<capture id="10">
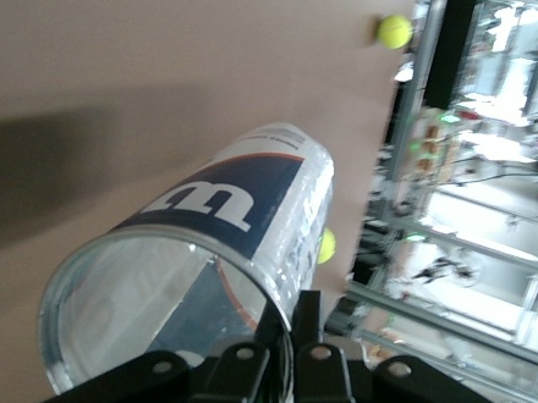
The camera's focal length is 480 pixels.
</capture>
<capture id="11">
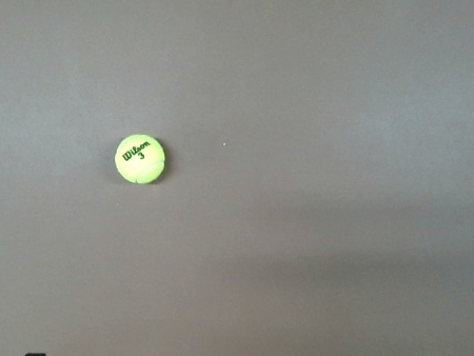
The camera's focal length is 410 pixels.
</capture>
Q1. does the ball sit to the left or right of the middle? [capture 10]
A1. right

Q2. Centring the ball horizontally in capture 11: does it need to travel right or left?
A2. right

